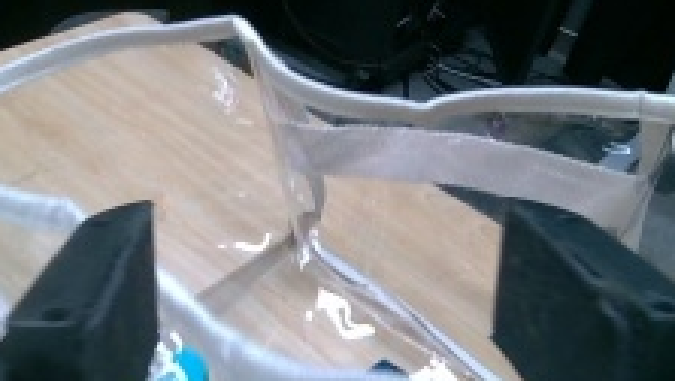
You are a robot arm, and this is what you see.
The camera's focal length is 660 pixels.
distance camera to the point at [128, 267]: 3 inches
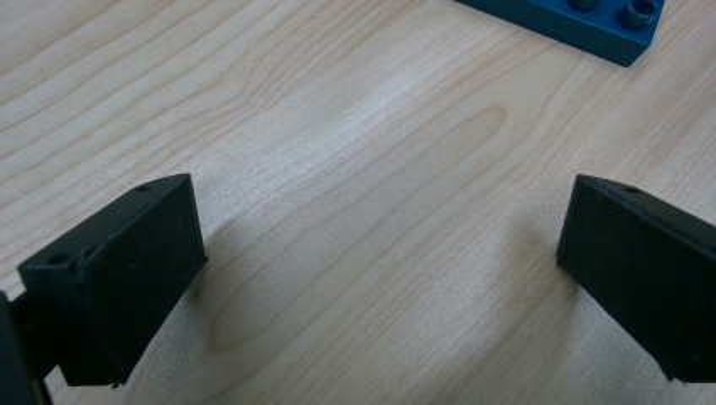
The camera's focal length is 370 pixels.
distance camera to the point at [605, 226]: 3 inches
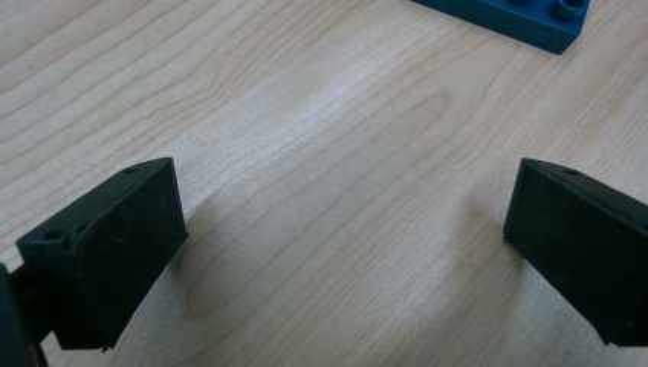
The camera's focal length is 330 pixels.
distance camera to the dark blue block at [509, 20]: 5 inches
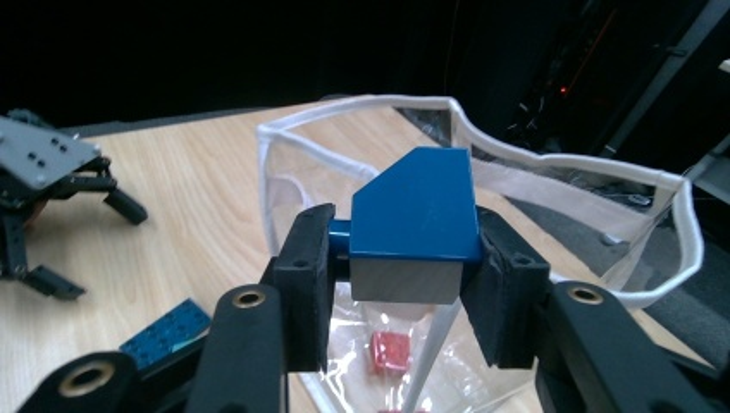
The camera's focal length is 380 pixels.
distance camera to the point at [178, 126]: 21 inches
